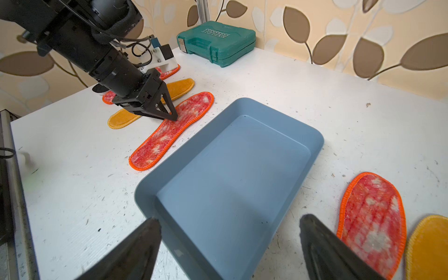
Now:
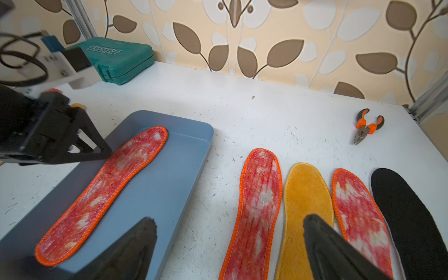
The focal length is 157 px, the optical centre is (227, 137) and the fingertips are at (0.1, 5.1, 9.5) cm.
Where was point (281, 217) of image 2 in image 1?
[399, 277]
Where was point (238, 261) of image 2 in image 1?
out of view
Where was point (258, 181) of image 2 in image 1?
[367, 215]
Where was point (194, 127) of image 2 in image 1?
[296, 128]
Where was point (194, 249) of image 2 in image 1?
[277, 255]
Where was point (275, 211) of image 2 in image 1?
[391, 267]
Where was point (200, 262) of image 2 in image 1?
[282, 272]
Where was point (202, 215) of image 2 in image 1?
[289, 224]
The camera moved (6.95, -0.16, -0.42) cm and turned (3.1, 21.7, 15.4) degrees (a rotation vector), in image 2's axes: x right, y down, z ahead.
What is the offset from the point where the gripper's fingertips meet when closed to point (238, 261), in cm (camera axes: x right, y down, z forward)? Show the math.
In image 1: out of view, so can't triangulate
Depth ~ 20.5 cm
Right of the camera ~ 1.4 cm
Down from the camera ~ 15.1 cm
From the fingertips = (right, down, depth) - fingertips = (1.4, 15.1, 20.5) - (0.1, 5.1, 9.5) = (1.3, 10.0, 11.0) cm
Would the fingertips close on that exact spot? no
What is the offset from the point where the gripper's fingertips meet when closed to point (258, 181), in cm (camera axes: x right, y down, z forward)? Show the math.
In image 1: (367, 215)
Lens distortion: small
Corrected for the turn = (367, 215) rotated by (-3.1, -21.7, -15.4) degrees = (298, 182)
Shift in x = 298 - 258 = 40 px
Pixels from centre = 298 - 227 = 71 px
Depth = (focal length * move right - pixels from centre * move ahead) / shift = (157 * 6.95 - 71 * (-0.42)) / 40 = (1091.15 - (-29.82)) / 40 = 1120.97 / 40 = 28.0 cm
Right of the camera ~ 5.5 cm
Down from the camera ~ 7.4 cm
From the fingertips = (right, down, depth) - fingertips = (5.5, 7.4, 28.0) - (0.1, 5.1, 9.5) = (5.4, 2.3, 18.5) cm
Would the fingertips close on that exact spot? no
